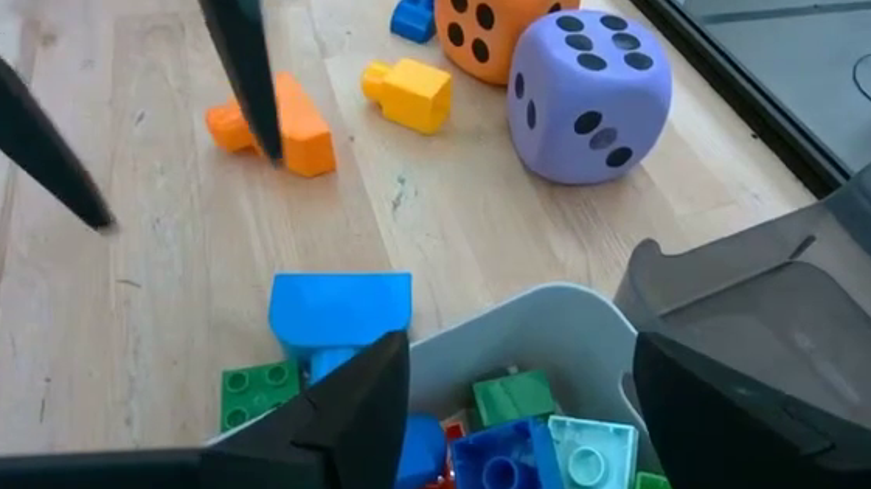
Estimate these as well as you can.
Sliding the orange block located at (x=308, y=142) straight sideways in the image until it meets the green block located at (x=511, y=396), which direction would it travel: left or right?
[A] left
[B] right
[B] right
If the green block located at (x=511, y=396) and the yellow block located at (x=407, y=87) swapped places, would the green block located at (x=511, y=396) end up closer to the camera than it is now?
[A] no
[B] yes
[A] no
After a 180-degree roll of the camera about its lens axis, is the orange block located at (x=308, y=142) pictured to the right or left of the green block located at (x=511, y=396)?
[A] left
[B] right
[B] right
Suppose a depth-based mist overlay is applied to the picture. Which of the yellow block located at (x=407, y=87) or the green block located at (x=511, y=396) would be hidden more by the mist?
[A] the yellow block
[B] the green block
[A] the yellow block
